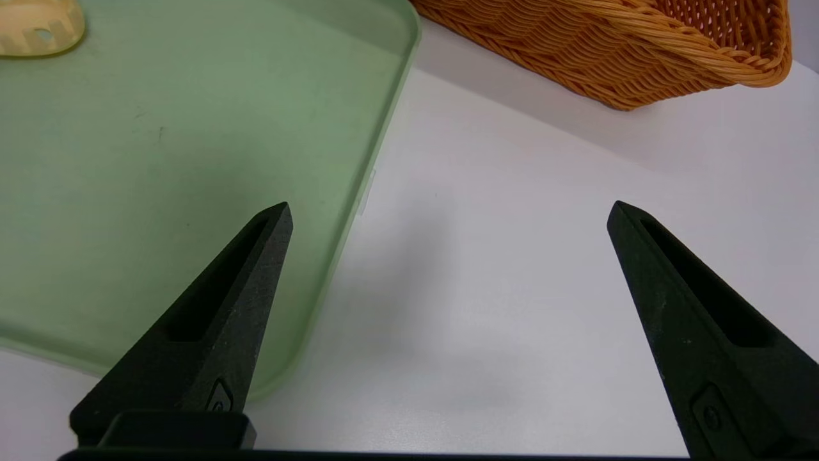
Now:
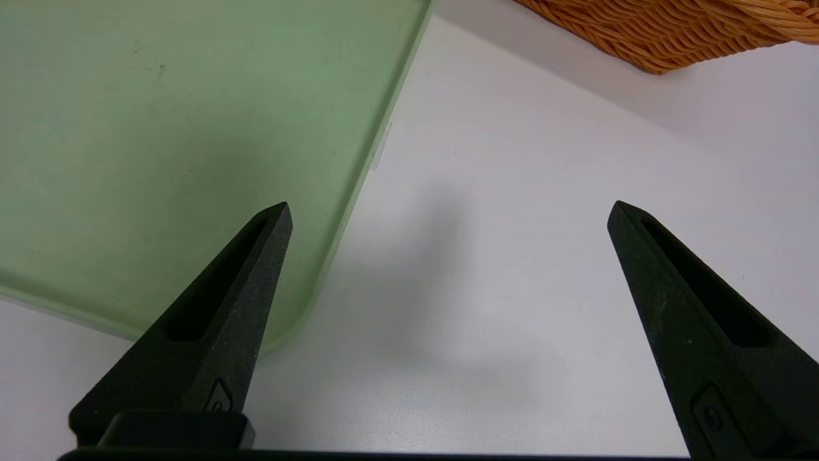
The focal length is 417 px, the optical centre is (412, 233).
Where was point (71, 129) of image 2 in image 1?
[79, 190]
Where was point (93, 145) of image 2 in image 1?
[99, 204]
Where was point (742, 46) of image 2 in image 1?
[696, 88]
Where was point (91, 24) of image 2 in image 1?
[97, 93]
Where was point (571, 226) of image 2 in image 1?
[548, 259]
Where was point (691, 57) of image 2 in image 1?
[653, 97]
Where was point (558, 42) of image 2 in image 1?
[530, 86]
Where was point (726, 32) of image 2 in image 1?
[679, 77]
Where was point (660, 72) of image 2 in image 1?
[627, 109]
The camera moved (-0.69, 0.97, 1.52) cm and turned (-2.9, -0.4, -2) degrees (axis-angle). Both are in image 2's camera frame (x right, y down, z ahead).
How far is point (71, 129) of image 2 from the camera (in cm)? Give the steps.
Same point in image 1: (79, 190)
Lens distortion: small
With the camera's turn undone = (79, 190) rotated by (2.9, 0.4, 2) degrees = (83, 157)
Shift in y = 157 − 129 = 28 px
Pixels from centre = 157 − 233 = -76 px
Depth = (focal length × move down − pixels from centre × move ahead) / shift = (417 × 0.97 − (-76) × 1.52) / 28 = (404.49 − (-115.52)) / 28 = 520.01 / 28 = 18.6 cm
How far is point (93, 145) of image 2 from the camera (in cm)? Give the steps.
Same point in image 1: (99, 204)
Lens distortion: small
With the camera's turn undone = (99, 204) rotated by (2.9, 0.4, 2) degrees = (103, 172)
Shift in y = 172 − 145 = 27 px
Pixels from centre = 172 − 233 = -61 px
Depth = (focal length × move down − pixels from centre × move ahead) / shift = (417 × 0.97 − (-61) × 1.52) / 27 = (404.49 − (-92.72)) / 27 = 497.21 / 27 = 18.4 cm
